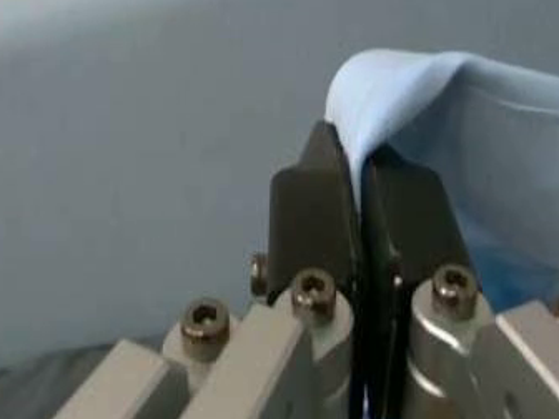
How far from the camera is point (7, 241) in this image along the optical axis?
714 millimetres

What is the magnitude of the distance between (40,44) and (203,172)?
0.723ft

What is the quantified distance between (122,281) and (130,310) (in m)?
0.033

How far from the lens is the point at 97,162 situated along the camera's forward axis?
672mm

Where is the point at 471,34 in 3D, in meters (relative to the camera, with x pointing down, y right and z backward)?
(-0.149, 0.217, -0.596)

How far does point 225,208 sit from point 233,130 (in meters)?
0.078

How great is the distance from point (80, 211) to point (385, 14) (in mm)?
420

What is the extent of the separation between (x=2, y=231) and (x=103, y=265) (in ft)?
0.439

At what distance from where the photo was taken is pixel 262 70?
625 mm

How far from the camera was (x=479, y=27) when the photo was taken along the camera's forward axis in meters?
0.594

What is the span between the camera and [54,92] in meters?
0.646

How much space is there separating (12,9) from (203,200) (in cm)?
28.7

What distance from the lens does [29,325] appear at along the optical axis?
2.478 feet

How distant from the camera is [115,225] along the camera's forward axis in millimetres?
699

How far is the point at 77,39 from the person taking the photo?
62.5 cm

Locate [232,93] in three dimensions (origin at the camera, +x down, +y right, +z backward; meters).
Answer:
(-0.103, -0.056, -0.635)

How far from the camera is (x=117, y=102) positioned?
64.6cm

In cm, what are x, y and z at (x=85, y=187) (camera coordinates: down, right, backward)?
(-2.2, -24.3, -68.4)
